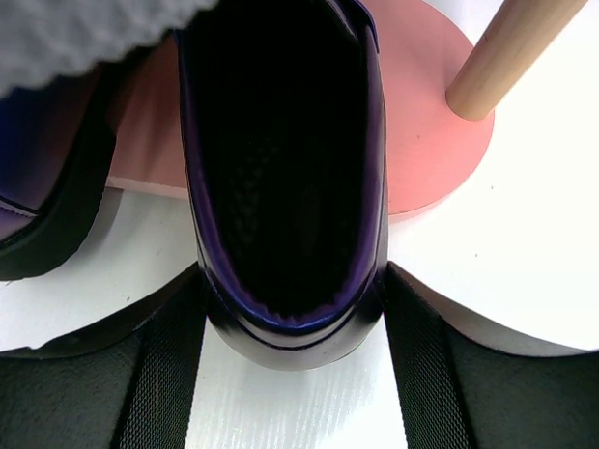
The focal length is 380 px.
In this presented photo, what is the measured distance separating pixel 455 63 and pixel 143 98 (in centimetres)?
19.4

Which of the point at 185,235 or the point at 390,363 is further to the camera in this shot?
the point at 185,235

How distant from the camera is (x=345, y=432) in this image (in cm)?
19.2

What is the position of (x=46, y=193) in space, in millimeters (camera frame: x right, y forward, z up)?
(-101, 152, 12)

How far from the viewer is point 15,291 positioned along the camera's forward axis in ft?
0.667

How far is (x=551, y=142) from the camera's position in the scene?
0.264 m

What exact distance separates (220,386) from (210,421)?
9.1 cm

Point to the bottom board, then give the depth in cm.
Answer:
[429, 139], 22.4 cm

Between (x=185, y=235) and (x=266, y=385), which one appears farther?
(x=185, y=235)

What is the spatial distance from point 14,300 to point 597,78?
1.381 ft

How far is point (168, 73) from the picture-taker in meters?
0.224

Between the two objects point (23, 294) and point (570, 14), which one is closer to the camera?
point (570, 14)

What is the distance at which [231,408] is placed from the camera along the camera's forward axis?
19.1 centimetres

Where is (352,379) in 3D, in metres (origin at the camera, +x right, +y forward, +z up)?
(0.028, 0.200, -0.083)

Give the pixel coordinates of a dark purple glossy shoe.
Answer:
(284,168)

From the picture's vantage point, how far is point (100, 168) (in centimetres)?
19.0

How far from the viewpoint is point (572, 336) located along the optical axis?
0.217 m

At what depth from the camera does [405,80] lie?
0.774ft

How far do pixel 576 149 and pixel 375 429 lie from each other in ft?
0.769

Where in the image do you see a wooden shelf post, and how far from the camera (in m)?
(506, 52), 0.184 m
